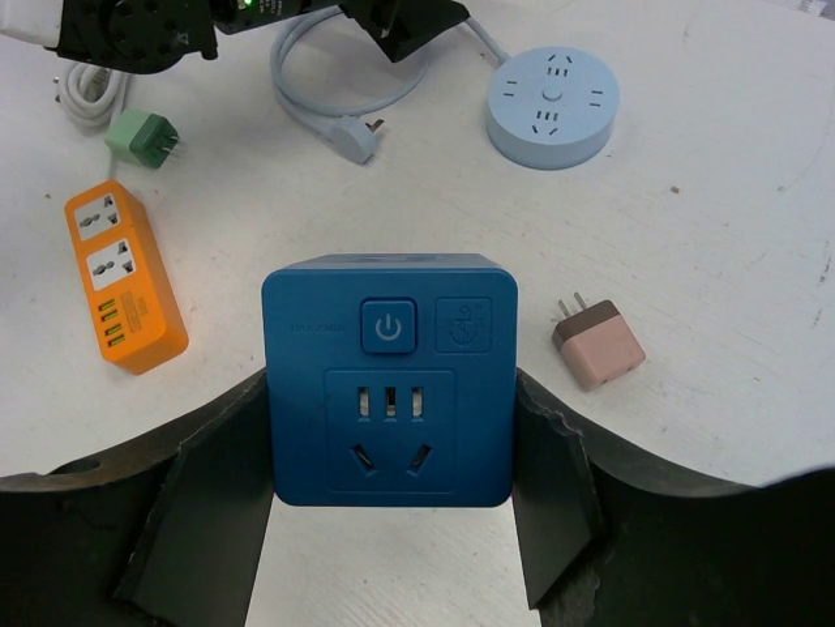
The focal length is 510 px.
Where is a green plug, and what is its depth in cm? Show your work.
Position in the image: (144, 137)
Endpoints: (130, 161), (153, 114)
Span in the image = √((153 − 130)² + (161 − 114)²) = 52 px
Actual span ≈ 4.6 cm
Depth = focal length × actual span / span in the image = 510 × 4.6 / 52 = 45.1 cm
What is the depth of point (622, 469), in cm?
7.7
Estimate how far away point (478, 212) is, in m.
0.395
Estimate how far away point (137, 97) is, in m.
0.491
